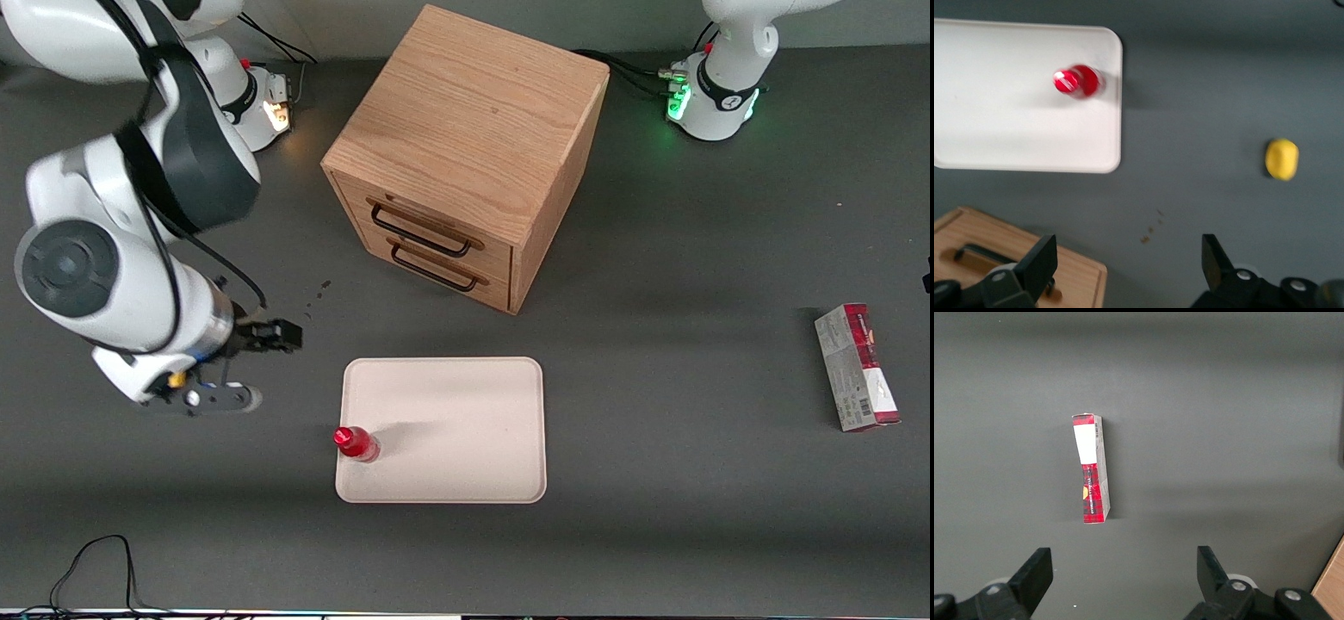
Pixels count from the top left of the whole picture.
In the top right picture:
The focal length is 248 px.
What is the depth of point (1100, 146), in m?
0.491
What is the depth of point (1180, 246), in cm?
56.0
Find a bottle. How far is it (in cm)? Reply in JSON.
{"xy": [1078, 81], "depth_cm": 31.0}
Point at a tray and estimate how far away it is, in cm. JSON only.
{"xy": [1011, 122], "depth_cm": 47.3}
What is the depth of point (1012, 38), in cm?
43.5
